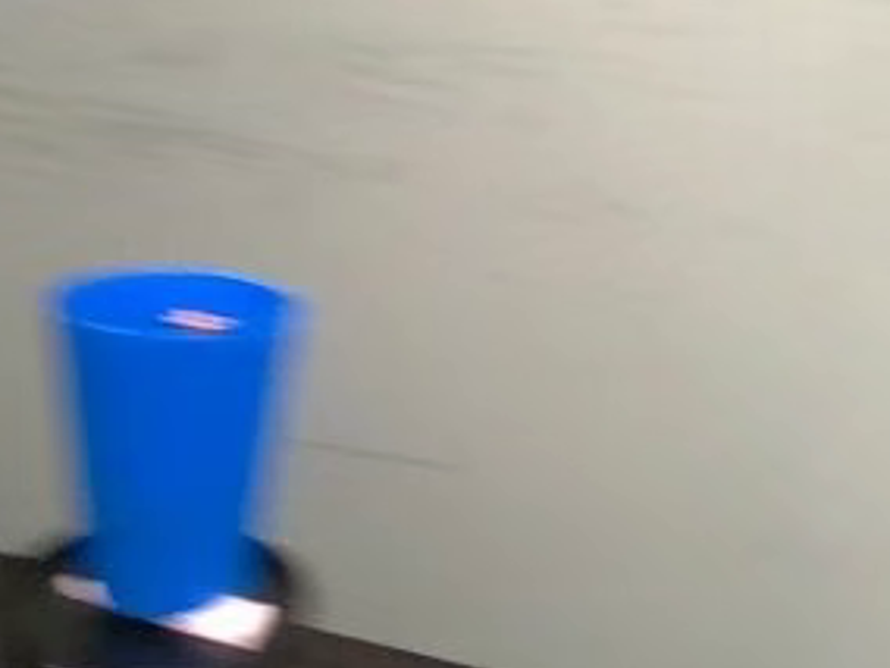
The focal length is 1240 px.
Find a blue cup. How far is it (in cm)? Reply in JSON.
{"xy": [173, 349], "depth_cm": 29.1}
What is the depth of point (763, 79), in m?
0.666
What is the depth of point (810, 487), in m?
0.718
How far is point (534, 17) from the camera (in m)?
0.697
